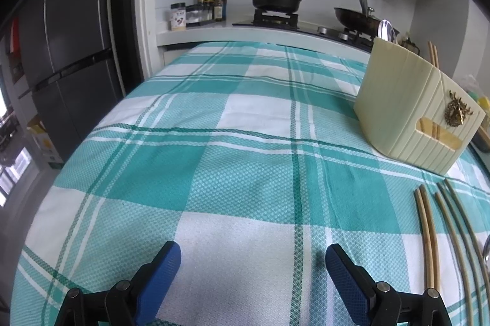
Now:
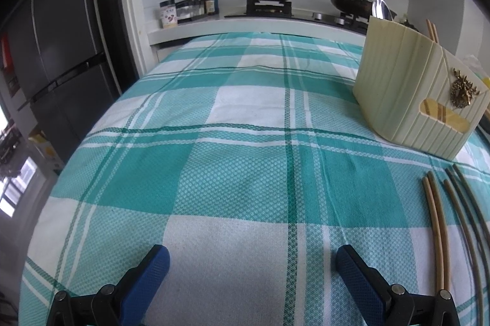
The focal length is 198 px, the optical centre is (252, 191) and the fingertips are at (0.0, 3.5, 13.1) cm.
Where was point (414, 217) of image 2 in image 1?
[407, 226]
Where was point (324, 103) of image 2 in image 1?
[327, 118]
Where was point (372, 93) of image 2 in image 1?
[372, 110]
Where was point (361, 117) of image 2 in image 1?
[360, 132]
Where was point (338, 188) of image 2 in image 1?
[339, 196]
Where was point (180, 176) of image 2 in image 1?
[194, 176]
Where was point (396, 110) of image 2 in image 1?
[393, 127]
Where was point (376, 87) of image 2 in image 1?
[376, 105]
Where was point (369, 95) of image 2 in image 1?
[369, 112]
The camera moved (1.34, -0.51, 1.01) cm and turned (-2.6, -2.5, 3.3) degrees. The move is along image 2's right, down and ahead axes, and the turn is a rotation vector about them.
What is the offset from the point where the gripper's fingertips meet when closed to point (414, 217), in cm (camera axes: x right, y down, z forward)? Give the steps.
Match in image 1: (407, 226)
Lens distortion: too large to triangulate
Depth ≈ 11.9 cm
Right of the camera ≈ 13.2 cm
Down from the camera ≈ 2.1 cm
From the fingertips = (right, down, depth) - fingertips = (13.2, 2.1, 11.9) - (0.0, 3.5, 13.1) = (13.2, -1.4, -1.2) cm
Between the fingers? no
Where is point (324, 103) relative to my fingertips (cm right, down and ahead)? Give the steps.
Match in image 1: (327, 118)
Lens distortion: too large to triangulate
Depth ≈ 20.4 cm
Right of the camera ≈ 8.5 cm
Down from the camera ≈ -10.4 cm
From the fingertips = (right, down, depth) - fingertips = (8.5, -10.4, 20.4) - (0.0, 3.5, 13.1) = (8.5, -13.9, 7.3) cm
Between the fingers? no
